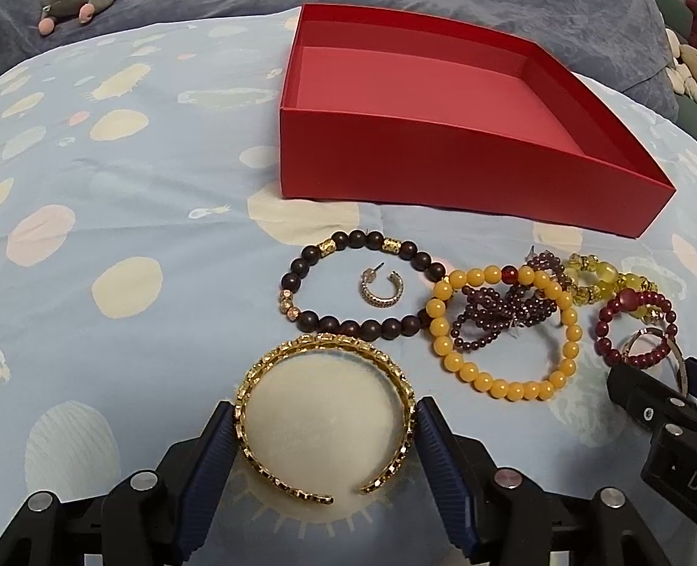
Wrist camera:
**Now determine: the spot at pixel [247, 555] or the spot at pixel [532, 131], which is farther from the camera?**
Of the spot at pixel [247, 555] and the spot at pixel [532, 131], the one with the larger depth is the spot at pixel [532, 131].

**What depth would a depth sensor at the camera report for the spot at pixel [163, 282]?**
The depth of the spot at pixel [163, 282] is 148mm.

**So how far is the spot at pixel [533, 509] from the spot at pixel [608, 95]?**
In the real scene, the spot at pixel [533, 509] and the spot at pixel [608, 95] are separated by 593mm, point to point.

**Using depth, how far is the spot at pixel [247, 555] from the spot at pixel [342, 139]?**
In the real scene, the spot at pixel [247, 555] and the spot at pixel [342, 139] are separated by 162mm, point to point.

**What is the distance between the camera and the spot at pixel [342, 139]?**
The distance between the camera and the spot at pixel [342, 139] comes out to 155mm.

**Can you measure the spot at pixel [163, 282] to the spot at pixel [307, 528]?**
The 3D distance between the spot at pixel [163, 282] and the spot at pixel [307, 528] comes to 113mm.

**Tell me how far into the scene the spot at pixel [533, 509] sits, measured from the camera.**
The depth at the spot at pixel [533, 509] is 60mm.

